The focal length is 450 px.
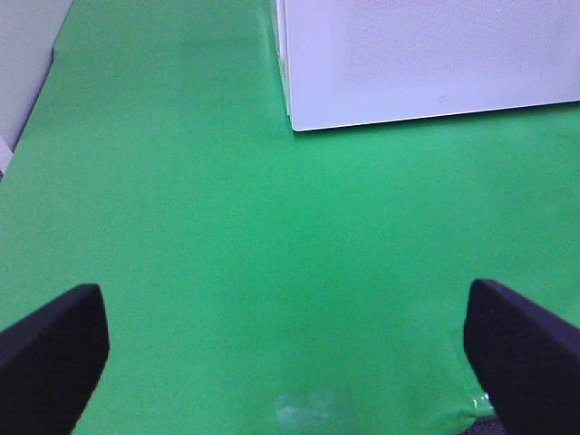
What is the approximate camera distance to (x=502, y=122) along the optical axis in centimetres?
55.6

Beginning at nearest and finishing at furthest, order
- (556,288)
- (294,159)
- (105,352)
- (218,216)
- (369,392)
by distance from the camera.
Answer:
(105,352) < (369,392) < (556,288) < (218,216) < (294,159)

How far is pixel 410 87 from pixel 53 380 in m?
0.494

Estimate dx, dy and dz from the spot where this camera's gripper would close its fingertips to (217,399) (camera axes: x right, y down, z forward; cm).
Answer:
(-5.6, 12.8, 23.6)

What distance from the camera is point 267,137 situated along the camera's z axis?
0.562 m

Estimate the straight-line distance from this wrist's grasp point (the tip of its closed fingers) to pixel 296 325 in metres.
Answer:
0.284

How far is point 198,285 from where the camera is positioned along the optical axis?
1.401 ft

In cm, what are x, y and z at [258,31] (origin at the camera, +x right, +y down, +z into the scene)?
(-4.9, -27.3, 73.6)

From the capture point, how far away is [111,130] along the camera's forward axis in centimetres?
58.8

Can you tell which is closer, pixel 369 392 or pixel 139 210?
pixel 369 392

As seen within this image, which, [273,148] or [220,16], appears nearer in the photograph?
[273,148]

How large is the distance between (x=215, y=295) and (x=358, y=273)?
136 mm

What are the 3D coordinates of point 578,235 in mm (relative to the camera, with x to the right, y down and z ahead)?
(283, 37, 440)

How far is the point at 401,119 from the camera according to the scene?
0.552 meters

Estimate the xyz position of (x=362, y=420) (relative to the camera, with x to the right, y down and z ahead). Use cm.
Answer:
(5.6, 16.8, 34.0)

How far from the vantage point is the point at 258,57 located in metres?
0.685

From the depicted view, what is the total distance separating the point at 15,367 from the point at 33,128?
0.607m

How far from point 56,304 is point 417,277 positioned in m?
0.364

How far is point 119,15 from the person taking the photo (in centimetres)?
80.1

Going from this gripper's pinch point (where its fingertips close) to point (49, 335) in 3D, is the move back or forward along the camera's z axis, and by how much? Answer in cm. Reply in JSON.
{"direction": "back", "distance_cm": 2.8}

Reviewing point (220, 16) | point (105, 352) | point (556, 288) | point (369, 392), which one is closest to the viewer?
point (105, 352)

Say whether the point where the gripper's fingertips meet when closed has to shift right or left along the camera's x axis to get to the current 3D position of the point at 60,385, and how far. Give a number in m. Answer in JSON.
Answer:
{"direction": "left", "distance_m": 0.049}

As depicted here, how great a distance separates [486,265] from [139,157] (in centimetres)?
40.7

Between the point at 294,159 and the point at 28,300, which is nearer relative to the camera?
the point at 28,300

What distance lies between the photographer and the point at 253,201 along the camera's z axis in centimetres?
49.3

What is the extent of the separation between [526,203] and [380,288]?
19.0cm

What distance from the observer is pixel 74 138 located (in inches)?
22.94
